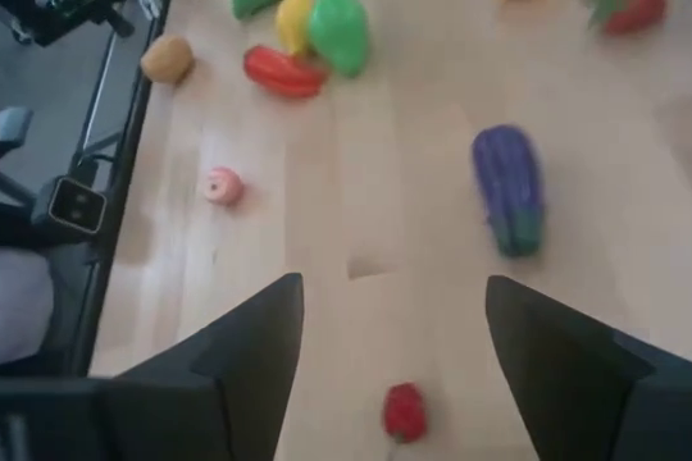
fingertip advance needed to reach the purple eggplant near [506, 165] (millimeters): 116
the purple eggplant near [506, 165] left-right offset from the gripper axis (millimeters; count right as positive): 63
